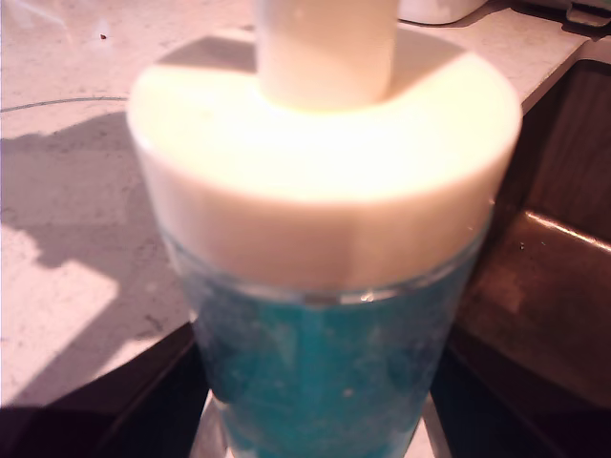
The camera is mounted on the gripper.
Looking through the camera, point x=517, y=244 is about 50.0 cm away.
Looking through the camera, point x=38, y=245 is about 20.1 cm away.
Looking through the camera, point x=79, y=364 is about 15.8 cm away.
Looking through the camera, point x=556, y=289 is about 45.3 cm away.
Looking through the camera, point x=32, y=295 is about 18.1 cm away.
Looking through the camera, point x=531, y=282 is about 46.2 cm away.
